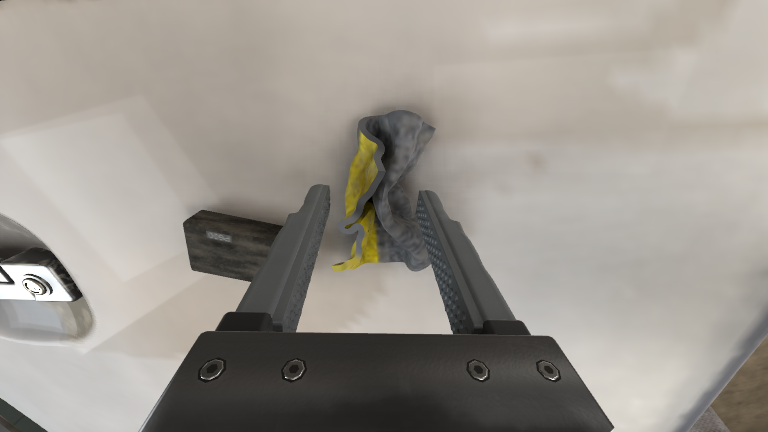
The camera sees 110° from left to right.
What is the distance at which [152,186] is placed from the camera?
0.203 metres

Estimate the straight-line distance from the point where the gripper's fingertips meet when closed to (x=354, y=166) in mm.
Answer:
25

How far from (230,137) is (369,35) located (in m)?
0.110

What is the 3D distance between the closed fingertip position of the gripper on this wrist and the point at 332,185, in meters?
0.040

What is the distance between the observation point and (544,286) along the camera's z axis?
0.217 m

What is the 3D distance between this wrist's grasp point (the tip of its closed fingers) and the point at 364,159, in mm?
26

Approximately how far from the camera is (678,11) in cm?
13.4

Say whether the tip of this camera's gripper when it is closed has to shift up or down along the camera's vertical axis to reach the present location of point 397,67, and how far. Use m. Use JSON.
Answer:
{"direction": "up", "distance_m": 0.075}

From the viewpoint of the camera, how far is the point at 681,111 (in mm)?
154

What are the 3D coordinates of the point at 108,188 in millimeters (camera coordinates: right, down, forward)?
(-210, -21, 207)

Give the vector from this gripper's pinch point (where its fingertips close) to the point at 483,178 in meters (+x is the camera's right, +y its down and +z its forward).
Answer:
(0.073, -0.015, 0.013)

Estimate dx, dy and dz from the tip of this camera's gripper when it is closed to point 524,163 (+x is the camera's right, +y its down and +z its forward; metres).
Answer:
(0.096, -0.024, 0.006)

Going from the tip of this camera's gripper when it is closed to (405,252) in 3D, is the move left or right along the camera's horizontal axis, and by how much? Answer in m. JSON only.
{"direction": "right", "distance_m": 0.022}

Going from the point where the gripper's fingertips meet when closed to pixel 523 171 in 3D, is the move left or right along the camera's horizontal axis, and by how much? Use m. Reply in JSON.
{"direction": "right", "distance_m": 0.097}

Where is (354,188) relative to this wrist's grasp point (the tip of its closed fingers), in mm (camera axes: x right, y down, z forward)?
(-13, -8, 7)

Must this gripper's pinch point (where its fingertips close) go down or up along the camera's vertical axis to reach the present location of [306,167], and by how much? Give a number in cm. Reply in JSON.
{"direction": "up", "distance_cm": 2.3}

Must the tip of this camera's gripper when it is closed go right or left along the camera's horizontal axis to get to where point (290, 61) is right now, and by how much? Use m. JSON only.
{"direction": "left", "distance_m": 0.048}

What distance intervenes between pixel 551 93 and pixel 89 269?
15.57 inches

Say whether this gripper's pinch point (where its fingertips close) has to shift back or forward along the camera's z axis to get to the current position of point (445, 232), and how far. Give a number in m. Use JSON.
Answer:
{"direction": "back", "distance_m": 0.045}

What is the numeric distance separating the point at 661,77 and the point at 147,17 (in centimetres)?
28.7
